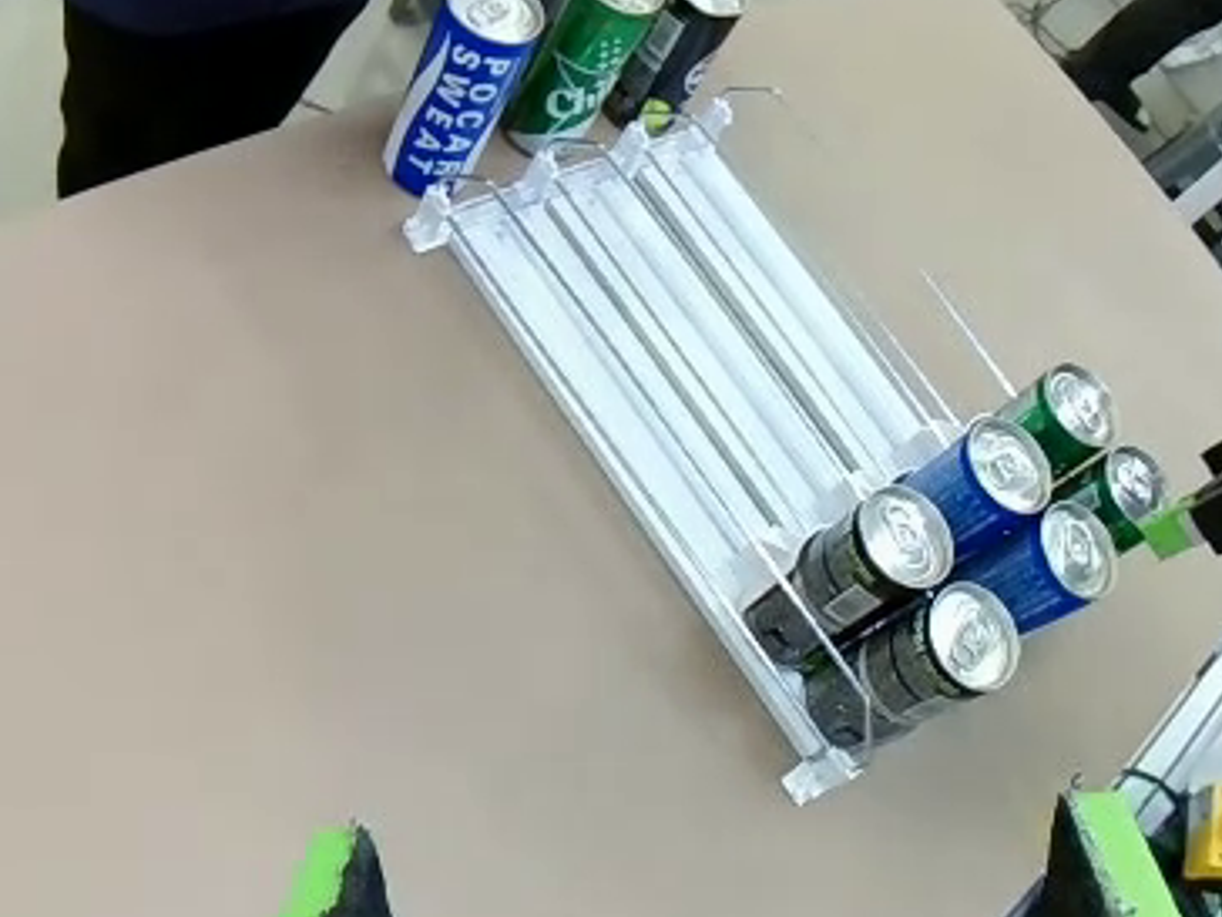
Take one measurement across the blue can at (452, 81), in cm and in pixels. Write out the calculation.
Real size ≈ 5.2 cm
Endpoints: (416, 68), (507, 103)
Apparent size = √((507 − 416)² + (103 − 68)²) = 97 px
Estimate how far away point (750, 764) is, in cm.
60.9
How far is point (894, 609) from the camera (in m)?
0.557
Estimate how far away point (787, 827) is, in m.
0.603
